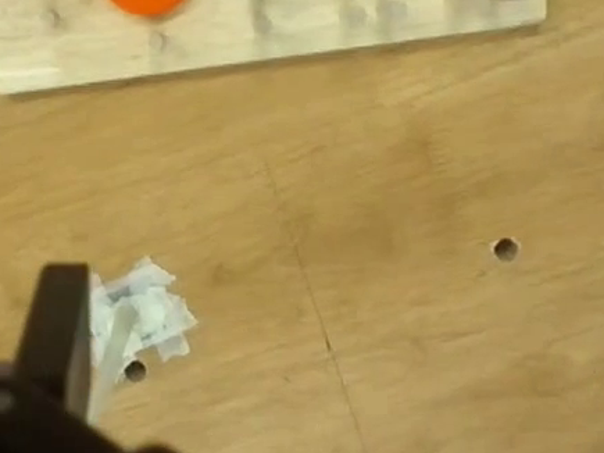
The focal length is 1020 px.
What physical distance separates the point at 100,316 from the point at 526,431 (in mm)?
181

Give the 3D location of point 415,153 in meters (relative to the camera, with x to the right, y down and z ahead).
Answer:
(0.044, -0.029, 0.416)

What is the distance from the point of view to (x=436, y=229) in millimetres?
422

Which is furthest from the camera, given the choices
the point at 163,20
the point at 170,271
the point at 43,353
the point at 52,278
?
the point at 170,271

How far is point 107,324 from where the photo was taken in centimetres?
41.6

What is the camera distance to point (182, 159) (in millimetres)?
410

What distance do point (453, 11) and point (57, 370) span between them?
1.003ft

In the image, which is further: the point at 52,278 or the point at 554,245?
the point at 554,245

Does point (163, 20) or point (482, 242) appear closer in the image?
point (163, 20)

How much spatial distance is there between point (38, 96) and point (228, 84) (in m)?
0.08

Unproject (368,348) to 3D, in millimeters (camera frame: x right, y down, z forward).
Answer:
(26, 50, 428)

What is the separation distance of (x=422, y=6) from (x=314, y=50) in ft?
0.14

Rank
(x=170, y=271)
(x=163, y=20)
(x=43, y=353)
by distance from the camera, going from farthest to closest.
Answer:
(x=170, y=271), (x=163, y=20), (x=43, y=353)

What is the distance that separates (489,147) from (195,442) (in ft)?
0.56

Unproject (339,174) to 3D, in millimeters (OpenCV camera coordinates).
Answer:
(14, -21, 416)

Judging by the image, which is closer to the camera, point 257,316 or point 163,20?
point 163,20

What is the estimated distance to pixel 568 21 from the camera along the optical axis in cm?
41.1

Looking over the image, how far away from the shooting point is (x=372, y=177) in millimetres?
417

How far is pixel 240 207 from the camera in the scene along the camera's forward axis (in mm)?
415

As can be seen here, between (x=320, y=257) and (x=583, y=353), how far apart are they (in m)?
0.11

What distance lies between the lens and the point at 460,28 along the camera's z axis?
401 millimetres

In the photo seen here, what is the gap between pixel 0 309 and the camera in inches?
16.33

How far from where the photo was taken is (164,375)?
1.391 feet
